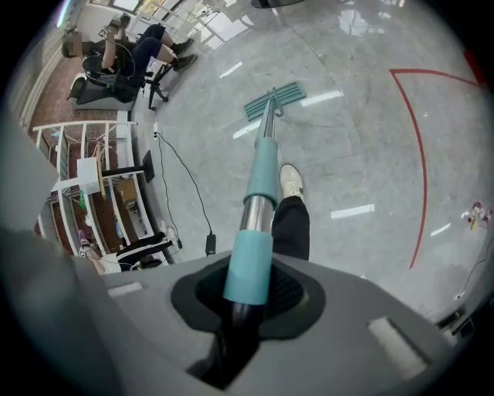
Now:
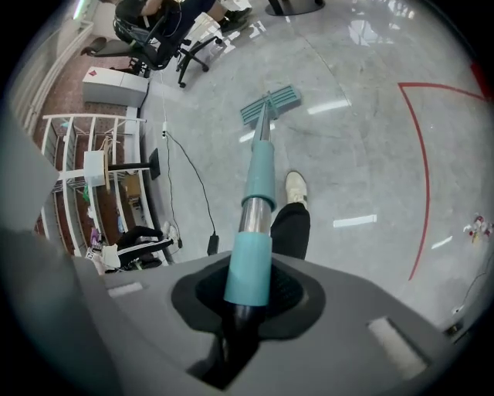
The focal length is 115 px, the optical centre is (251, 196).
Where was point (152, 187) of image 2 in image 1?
[147, 190]
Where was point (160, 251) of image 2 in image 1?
[160, 253]
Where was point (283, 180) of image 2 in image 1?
[277, 174]
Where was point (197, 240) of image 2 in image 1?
[196, 240]
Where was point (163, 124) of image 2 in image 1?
[154, 125]
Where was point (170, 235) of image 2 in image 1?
[169, 237]
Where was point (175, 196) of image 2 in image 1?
[171, 197]
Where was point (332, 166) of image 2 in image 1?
[326, 157]
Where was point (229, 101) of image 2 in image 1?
[218, 97]
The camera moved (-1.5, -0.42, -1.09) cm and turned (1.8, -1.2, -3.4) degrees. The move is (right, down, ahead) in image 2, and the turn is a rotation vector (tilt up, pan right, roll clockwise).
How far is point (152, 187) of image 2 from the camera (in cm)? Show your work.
Same point in image 1: (147, 190)
Lens distortion: too large to triangulate
Estimated depth ~ 150.3 cm
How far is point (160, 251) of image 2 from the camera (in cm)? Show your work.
Same point in image 1: (160, 253)
Lens distortion: too large to triangulate
Estimated depth ~ 146.9 cm
